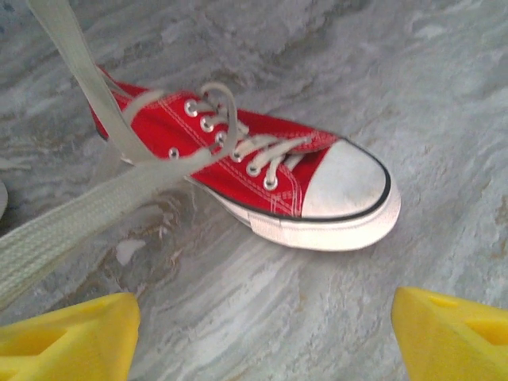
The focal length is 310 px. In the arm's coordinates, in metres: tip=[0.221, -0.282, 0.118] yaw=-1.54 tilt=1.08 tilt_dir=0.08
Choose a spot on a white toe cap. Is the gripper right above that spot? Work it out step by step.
White toe cap: at (348, 182)
Spot straight below the gripper: (280, 358)
Error right in the picture ~ 0.046 m
Error up in the picture ~ 0.086 m
Picture right, in the arm's axes = (cos(yaw), sin(yaw)) = (cos(-1.54), sin(-1.54)) = (0.031, -1.000)
Picture up, in the arm's axes = (-sin(yaw), cos(yaw)) = (1.000, 0.031)
Move = error right * picture right + error up * picture up = 0.046 * (0.031, -1.000) + 0.086 * (1.000, 0.031) = (0.087, -0.043) m
Target = tip + move = (0.221, -0.282) + (0.087, -0.043) = (0.308, -0.325) m
Distance to move = sqrt(0.087**2 + (-0.043)**2) = 0.097 m
Lined up (within 0.02 m)? 0.097 >= 0.02, so no
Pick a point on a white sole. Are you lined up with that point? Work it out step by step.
White sole: at (352, 234)
Spot straight below the gripper: (280, 358)
Error right in the picture ~ 0.045 m
Error up in the picture ~ 0.060 m
Picture right, in the arm's axes = (cos(yaw), sin(yaw)) = (cos(-1.54), sin(-1.54)) = (0.031, -1.000)
Picture up, in the arm's axes = (-sin(yaw), cos(yaw)) = (1.000, 0.031)
Move = error right * picture right + error up * picture up = 0.045 * (0.031, -1.000) + 0.060 * (1.000, 0.031) = (0.061, -0.043) m
Target = tip + move = (0.221, -0.282) + (0.061, -0.043) = (0.282, -0.325) m
Distance to move = sqrt(0.061**2 + (-0.043)**2) = 0.075 m
Lined up (within 0.02 m)? 0.075 >= 0.02, so no
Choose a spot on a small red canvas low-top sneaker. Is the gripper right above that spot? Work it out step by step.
Small red canvas low-top sneaker: at (307, 190)
Spot straight below the gripper: (280, 358)
Error right in the picture ~ 0.022 m
Error up in the picture ~ 0.082 m
Picture right, in the arm's axes = (cos(yaw), sin(yaw)) = (cos(-1.54), sin(-1.54)) = (0.031, -1.000)
Picture up, in the arm's axes = (-sin(yaw), cos(yaw)) = (1.000, 0.031)
Move = error right * picture right + error up * picture up = 0.022 * (0.031, -1.000) + 0.082 * (1.000, 0.031) = (0.083, -0.019) m
Target = tip + move = (0.221, -0.282) + (0.083, -0.019) = (0.304, -0.301) m
Distance to move = sqrt(0.083**2 + (-0.019)**2) = 0.085 m
Lined up (within 0.02 m)? 0.085 >= 0.02, so no
